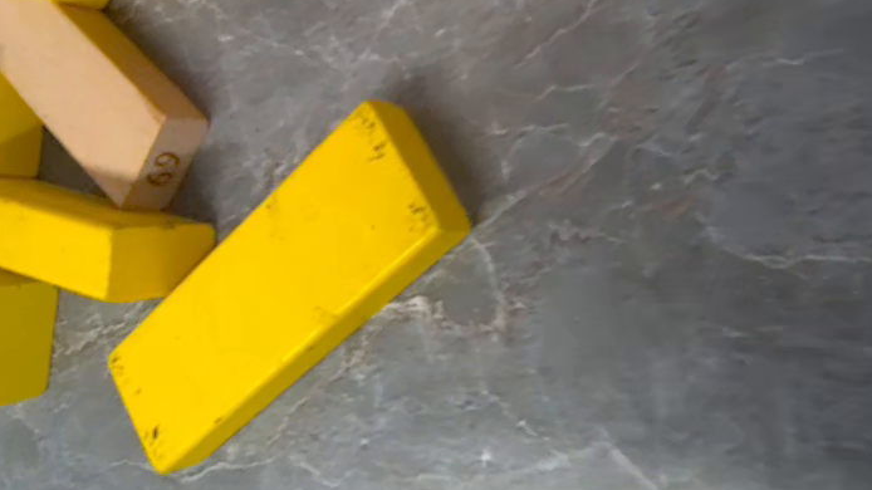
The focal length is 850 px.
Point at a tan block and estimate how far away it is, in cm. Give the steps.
Position in the image: (113, 111)
Edges: (42, 119), (125, 37)
Size in the image = sqrt((125 - 42)**2 + (119 - 37)**2) = 117 px
True size ~ 2.8 cm
Depth = focal length * true size / size in the image = 850 * 2.8 / 117 = 20.3 cm
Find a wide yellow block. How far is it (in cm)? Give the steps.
Position in the image: (365, 220)
Edges: (231, 234), (331, 349)
Size in the image = sqrt((331 - 231)**2 + (349 - 234)**2) = 152 px
True size ~ 3.1 cm
Depth = focal length * true size / size in the image = 850 * 3.1 / 152 = 17.3 cm
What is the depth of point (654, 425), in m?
0.154
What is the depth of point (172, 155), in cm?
19.7
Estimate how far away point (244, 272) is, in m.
0.178
